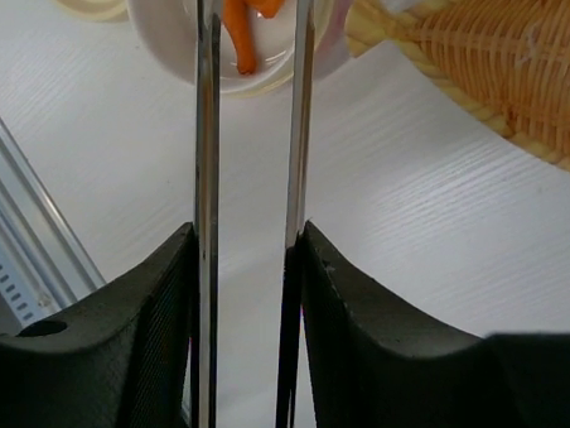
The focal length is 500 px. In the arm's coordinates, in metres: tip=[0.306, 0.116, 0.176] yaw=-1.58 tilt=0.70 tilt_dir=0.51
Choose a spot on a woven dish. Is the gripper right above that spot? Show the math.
Woven dish: pixel (542, 44)
Spot straight below the gripper: (353, 132)
Error right in the image ≈ 0.091 m
Error up in the image ≈ 0.054 m
Image right, in the arm's axes = (cos(yaw), sin(yaw)) = (cos(-1.58), sin(-1.58)) = (-0.009, -1.000)
Image up, in the arm's axes = (-sin(yaw), cos(yaw)) = (1.000, -0.009)
Move = error right × image right + error up × image up = 0.091 × (-0.009, -1.000) + 0.054 × (1.000, -0.009) = (0.053, -0.091) m
Goal = tip + move = (0.306, 0.116) + (0.053, -0.091) = (0.359, 0.025) m
Length of the move = √(0.053² + (-0.091)²) = 0.105 m
Lined up (within 0.02 m)? 0.105 ≥ 0.02, so no
